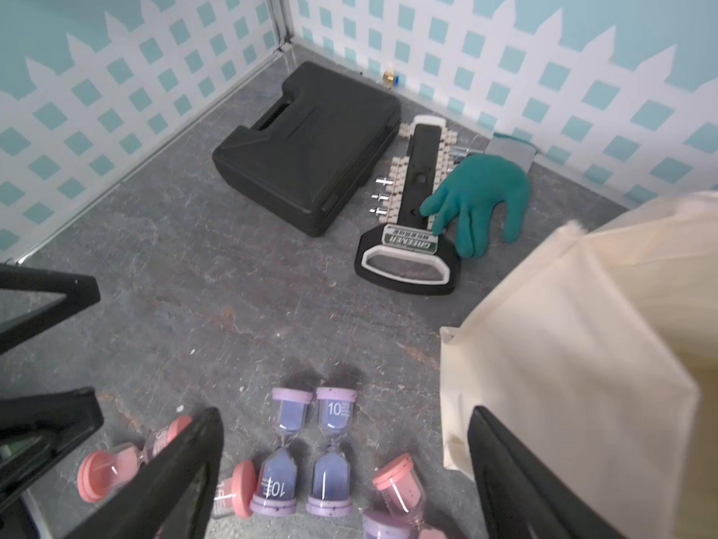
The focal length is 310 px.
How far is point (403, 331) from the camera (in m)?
0.373
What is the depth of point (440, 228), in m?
0.389
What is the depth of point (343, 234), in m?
0.436
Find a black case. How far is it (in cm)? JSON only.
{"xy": [297, 162], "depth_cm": 41.3}
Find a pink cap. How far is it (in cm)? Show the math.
Position in the image: (337, 394)
Opposite edges: (316, 392), (356, 395)
Size in the image = √((356 - 316)² + (395 - 392)²) = 40 px
True size ≈ 4.2 cm
Distance = focal length · true size / size in the image = 310 · 4.2 / 40 = 32.5 cm
